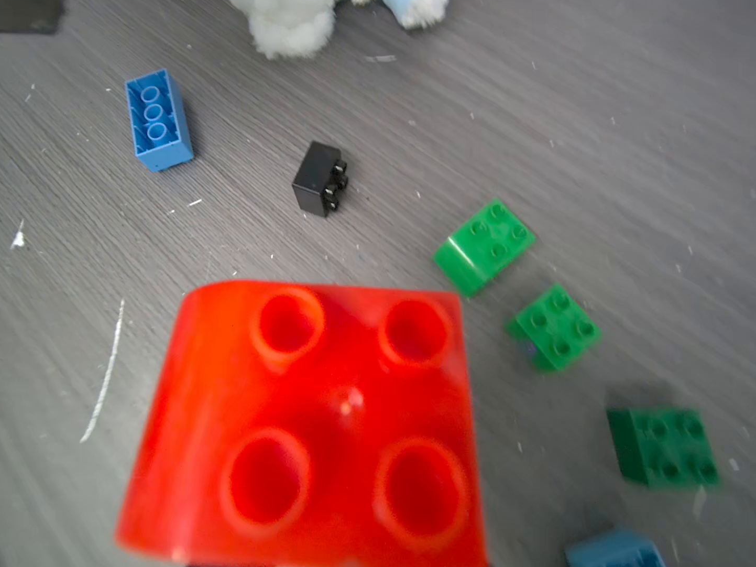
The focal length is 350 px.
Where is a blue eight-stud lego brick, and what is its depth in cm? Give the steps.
Location: (163, 148)
Edges: (147, 74), (167, 167)
Span in the image = √((167 - 147)² + (167 - 74)²) = 95 px
Real span ≈ 6.9 cm
Distance from the camera = focal length × real span / span in the image = 350 × 6.9 / 95 = 25.4 cm
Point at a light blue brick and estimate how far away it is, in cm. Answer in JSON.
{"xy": [621, 549], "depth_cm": 15.3}
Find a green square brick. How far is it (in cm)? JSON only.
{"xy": [495, 237], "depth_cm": 19.9}
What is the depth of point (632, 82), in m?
0.247
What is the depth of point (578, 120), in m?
0.241
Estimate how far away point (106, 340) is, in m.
0.221
